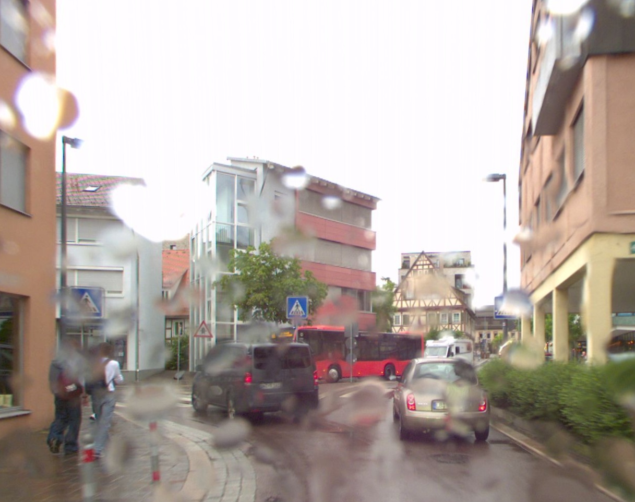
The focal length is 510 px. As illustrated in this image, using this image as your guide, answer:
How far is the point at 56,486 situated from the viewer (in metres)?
3.86

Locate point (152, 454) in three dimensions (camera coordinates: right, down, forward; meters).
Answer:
(-1.77, 2.18, 5.44)

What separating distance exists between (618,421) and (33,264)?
10.9 meters

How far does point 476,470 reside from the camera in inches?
306

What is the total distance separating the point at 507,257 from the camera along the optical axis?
13.1 m

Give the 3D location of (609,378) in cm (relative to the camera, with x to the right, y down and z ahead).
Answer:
(389, 162, 610)

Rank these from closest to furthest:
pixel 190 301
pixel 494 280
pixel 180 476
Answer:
pixel 180 476 < pixel 494 280 < pixel 190 301

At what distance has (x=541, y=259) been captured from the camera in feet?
49.0

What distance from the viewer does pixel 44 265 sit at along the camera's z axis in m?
11.3

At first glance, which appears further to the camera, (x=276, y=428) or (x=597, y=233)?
(x=276, y=428)

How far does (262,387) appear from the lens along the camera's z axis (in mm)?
11006

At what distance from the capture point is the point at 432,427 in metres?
8.18

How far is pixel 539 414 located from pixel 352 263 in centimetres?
2815

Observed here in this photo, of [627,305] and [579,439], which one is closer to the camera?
[579,439]

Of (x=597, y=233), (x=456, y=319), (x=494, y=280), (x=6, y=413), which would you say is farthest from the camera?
(x=456, y=319)

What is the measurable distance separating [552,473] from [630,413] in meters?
2.62

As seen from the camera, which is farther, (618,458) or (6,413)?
(6,413)

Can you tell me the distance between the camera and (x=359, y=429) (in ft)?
33.1

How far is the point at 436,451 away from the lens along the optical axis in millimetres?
7917

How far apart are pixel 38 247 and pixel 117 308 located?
1796mm

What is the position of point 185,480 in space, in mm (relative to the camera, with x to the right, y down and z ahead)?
(-1486, 2558, 5596)

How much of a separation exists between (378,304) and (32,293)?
3379 cm

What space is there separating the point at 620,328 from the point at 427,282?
28859mm
